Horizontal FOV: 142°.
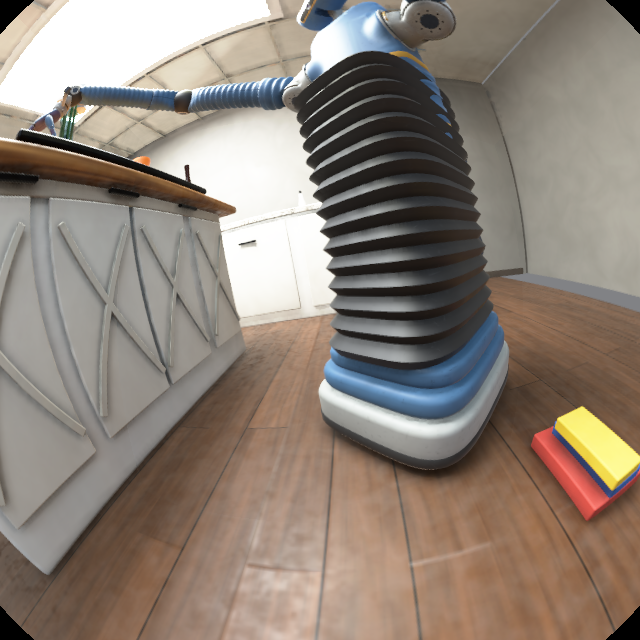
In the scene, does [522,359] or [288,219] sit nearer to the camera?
[522,359]

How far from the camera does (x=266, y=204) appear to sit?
103.14 inches

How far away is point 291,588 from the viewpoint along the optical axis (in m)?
0.248

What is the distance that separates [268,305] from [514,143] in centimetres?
345.7

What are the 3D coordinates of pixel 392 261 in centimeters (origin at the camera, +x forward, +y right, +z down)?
(42.8, 12.5, -10.1)

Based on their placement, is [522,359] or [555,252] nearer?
[522,359]

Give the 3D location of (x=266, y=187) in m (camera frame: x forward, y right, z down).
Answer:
(2.571, -0.593, -1.470)

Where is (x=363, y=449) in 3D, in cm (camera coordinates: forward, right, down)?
(57.6, 10.7, 31.9)

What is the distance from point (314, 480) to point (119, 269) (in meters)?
0.785

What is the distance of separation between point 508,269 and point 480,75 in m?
2.617

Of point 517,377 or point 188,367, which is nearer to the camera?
point 517,377

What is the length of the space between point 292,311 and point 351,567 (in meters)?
1.937

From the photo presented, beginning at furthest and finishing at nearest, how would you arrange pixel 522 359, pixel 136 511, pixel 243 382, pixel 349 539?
1. pixel 243 382
2. pixel 522 359
3. pixel 136 511
4. pixel 349 539

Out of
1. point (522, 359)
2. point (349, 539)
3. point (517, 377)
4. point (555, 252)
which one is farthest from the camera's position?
point (555, 252)

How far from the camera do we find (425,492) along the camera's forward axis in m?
0.403

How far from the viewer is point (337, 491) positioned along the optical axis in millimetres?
459

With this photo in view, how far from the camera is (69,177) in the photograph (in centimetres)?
37.0

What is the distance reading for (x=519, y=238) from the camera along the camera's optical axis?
7.940ft

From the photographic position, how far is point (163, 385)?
74.4 centimetres

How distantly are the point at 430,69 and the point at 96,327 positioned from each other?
3.808 metres

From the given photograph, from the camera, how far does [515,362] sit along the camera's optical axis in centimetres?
77.2

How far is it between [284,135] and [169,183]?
227.2 cm

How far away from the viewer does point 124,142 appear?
2.160 meters
